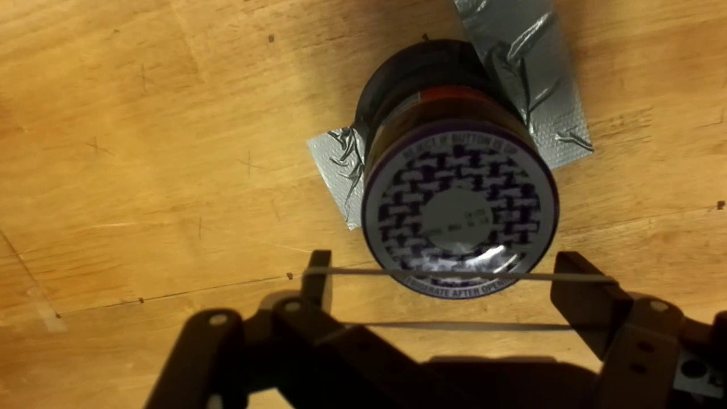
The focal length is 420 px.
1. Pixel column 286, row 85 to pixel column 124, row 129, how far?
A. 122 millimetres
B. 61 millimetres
A. 122 millimetres
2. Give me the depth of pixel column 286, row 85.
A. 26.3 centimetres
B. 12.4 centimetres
A. 26.3 centimetres
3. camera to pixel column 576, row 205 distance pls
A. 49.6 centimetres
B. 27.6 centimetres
B. 27.6 centimetres
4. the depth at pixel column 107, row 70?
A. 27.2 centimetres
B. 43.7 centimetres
A. 27.2 centimetres
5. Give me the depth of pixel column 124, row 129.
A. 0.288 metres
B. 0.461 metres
A. 0.288 metres
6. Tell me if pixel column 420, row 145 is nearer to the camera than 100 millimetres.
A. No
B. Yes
A. No
